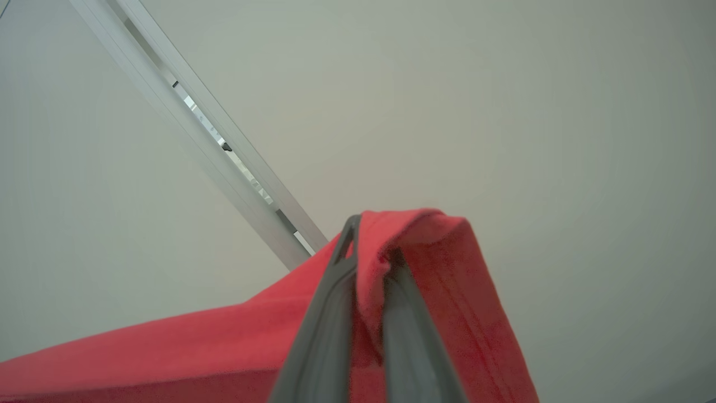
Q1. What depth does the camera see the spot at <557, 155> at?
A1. 36.6 cm

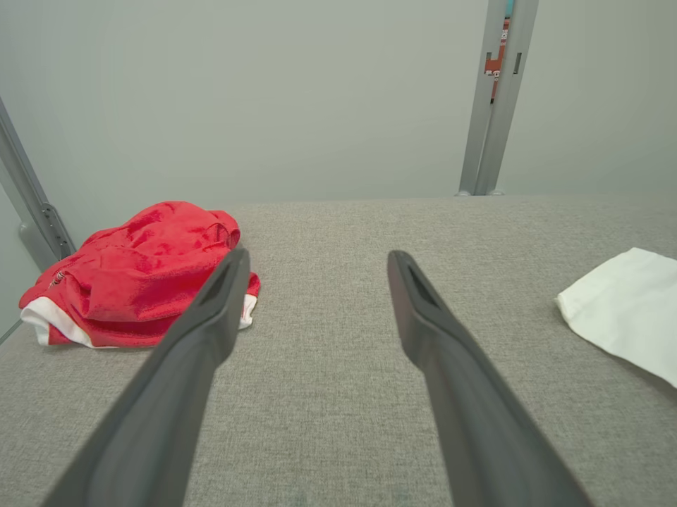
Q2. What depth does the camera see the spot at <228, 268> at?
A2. 9.4 cm

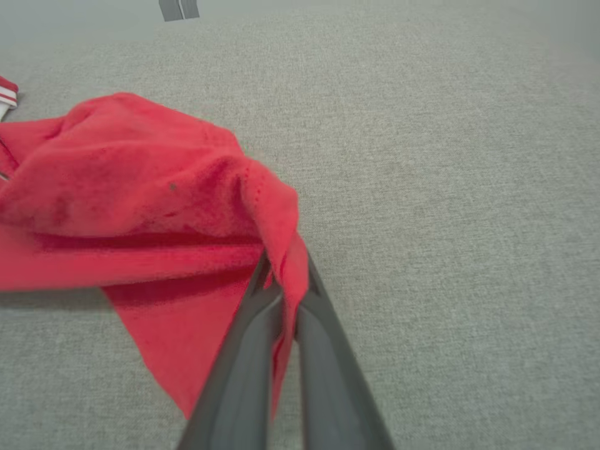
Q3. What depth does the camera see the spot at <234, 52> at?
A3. 27.5 cm

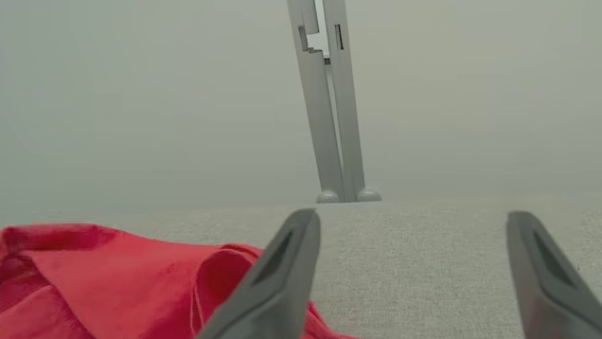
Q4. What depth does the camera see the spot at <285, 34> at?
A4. 69.8 cm

